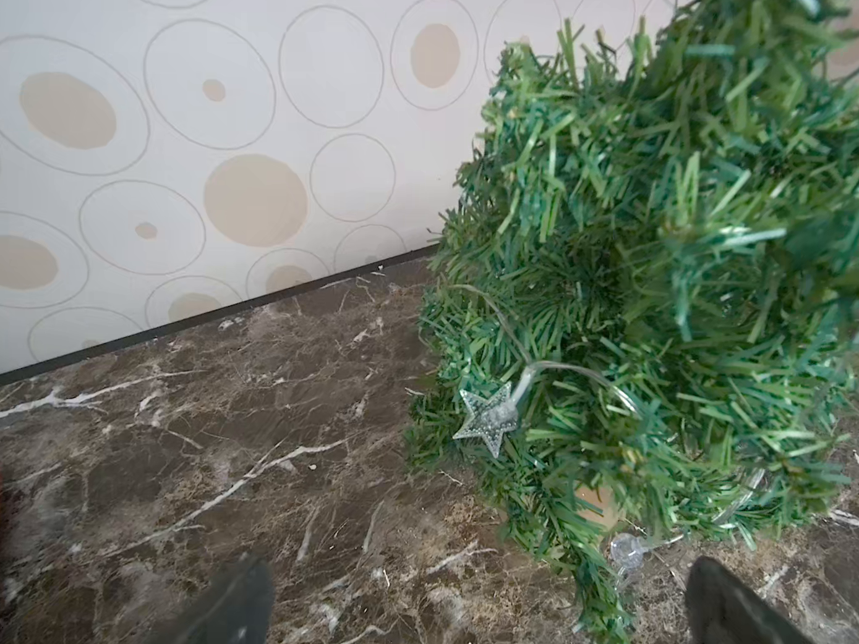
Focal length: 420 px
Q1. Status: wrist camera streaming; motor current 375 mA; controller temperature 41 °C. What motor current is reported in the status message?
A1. The reported motor current is 375 mA.

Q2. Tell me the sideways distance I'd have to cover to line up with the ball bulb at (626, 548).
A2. right 12.8 centimeters

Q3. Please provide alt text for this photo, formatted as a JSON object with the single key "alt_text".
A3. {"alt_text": "A small artificial green tree with a star-shaped ornament on a dark marbled surface, beside a wall with a circle pattern."}

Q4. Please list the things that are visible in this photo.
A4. The photo shows an artificial green tree, a silvery star ornament, a clear wire, a clear rounded ornament, a marbled surface, a patterned wall and two dark gripper tips.

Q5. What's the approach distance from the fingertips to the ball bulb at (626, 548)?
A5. 18.2 centimeters

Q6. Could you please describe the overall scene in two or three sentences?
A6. An artificial evergreen tree with a star ornament on a clear wire occupies the right side of the view, resting on a dark brown marbled surface with pale veins. Behind it is a white wall decorated with outlined circles and beige spots. Two dark, blurred gripper tips are visible at the bottom edge.

